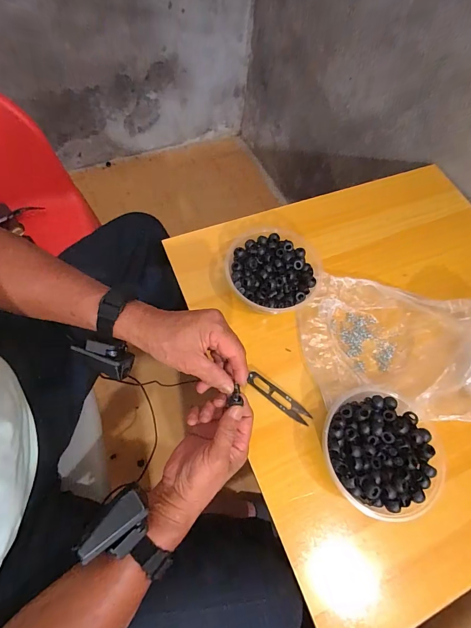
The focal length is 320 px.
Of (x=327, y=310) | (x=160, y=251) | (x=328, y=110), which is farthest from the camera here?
(x=328, y=110)

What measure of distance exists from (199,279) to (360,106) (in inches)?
26.41

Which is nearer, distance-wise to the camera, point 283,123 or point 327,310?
point 327,310

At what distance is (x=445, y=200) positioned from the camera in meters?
0.63

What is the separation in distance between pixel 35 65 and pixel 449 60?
1.09 metres

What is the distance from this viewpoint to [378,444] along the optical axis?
1.287ft

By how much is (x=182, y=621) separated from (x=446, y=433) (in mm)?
401

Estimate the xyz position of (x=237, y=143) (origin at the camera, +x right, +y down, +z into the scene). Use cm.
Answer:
(0.9, -75.2, 140.4)

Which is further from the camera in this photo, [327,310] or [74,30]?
[74,30]

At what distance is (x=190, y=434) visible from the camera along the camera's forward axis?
0.40 meters

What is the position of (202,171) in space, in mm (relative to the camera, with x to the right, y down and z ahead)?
(-144, -624, 1390)

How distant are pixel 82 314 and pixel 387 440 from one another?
15.43 inches

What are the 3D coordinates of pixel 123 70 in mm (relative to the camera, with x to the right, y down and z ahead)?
(-361, -784, 1023)

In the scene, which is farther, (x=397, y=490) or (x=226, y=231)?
(x=226, y=231)

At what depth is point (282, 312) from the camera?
0.50m

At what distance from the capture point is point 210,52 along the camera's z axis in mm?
1097

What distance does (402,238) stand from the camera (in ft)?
1.91

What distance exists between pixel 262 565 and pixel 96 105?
1320mm

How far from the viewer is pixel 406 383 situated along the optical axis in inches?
18.15

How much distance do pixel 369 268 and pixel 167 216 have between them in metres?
0.91

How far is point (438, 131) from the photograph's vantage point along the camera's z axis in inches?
25.32

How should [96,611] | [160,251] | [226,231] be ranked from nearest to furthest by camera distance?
1. [96,611]
2. [226,231]
3. [160,251]

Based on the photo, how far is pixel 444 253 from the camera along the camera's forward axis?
1.885 ft
